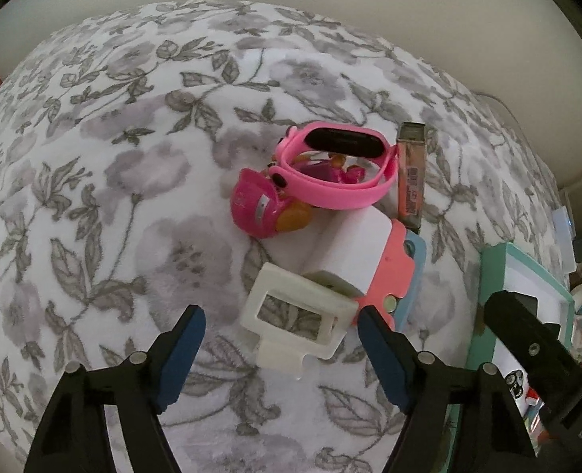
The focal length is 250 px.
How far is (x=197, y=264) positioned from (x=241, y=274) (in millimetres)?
27

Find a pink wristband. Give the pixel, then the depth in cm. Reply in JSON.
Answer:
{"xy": [341, 169], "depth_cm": 12.9}

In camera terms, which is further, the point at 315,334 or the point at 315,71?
the point at 315,71

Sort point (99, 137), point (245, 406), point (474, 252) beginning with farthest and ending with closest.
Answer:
point (474, 252)
point (99, 137)
point (245, 406)

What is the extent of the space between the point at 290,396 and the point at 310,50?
30.6cm

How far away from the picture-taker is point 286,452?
0.359 ft

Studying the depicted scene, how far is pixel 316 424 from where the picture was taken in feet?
0.388

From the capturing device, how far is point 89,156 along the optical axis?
0.138 meters

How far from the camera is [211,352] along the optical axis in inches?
4.80

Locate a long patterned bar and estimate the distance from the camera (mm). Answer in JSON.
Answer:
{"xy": [409, 178], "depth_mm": 117}

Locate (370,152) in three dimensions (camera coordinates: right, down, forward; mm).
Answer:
(42, -44, 119)

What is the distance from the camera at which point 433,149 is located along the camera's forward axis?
193 millimetres

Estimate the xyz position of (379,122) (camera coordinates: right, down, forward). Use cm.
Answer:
(7.8, -10.0, 18.9)

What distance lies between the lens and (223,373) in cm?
12.0

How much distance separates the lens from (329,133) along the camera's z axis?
0.121 meters

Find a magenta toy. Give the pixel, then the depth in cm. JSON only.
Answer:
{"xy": [256, 206], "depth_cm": 11.5}

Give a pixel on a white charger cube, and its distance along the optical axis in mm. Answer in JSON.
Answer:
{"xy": [352, 245], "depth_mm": 110}

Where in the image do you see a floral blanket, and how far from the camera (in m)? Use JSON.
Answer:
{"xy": [93, 218], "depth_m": 0.128}

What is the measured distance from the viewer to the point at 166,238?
135 mm

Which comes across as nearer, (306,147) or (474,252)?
(306,147)

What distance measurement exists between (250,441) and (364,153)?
0.588ft

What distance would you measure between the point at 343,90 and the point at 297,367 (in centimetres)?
21.9
